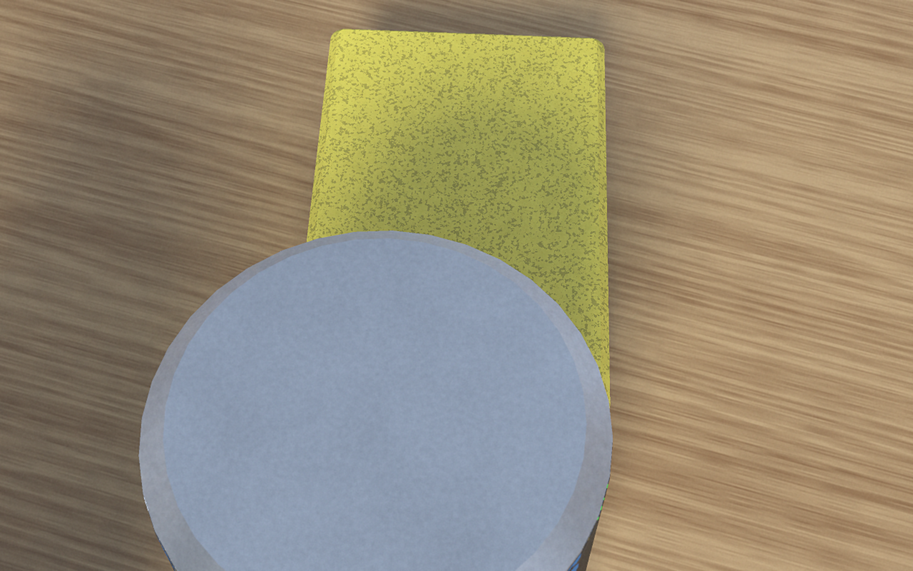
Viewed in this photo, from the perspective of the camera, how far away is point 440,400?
189mm

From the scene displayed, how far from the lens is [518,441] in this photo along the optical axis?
186 mm

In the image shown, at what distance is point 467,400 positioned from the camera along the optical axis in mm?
189

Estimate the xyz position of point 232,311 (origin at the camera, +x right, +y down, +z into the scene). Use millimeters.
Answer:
(-32, 4, 196)

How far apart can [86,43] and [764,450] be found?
21.3cm

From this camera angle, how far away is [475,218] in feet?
1.00

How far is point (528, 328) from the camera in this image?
0.20 metres

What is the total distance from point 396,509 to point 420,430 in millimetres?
12

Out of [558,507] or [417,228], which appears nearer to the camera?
[558,507]

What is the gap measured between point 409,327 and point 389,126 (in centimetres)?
13.2

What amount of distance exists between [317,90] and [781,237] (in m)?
0.13

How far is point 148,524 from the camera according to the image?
308 millimetres

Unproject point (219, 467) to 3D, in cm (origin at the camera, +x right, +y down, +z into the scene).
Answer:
(-3.2, 2.4, 18.4)

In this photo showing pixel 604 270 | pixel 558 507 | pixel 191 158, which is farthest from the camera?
pixel 191 158

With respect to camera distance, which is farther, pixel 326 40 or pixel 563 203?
pixel 326 40

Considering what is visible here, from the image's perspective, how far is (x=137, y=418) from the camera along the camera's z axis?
1.055 feet

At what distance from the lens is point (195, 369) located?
191 millimetres

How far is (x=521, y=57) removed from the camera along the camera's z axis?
33.0cm

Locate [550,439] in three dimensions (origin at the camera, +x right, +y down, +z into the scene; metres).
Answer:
(0.013, 0.021, 0.186)

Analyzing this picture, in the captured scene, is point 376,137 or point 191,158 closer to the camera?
point 376,137

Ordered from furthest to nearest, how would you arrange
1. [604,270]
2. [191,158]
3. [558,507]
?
[191,158], [604,270], [558,507]

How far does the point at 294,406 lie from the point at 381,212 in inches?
4.85
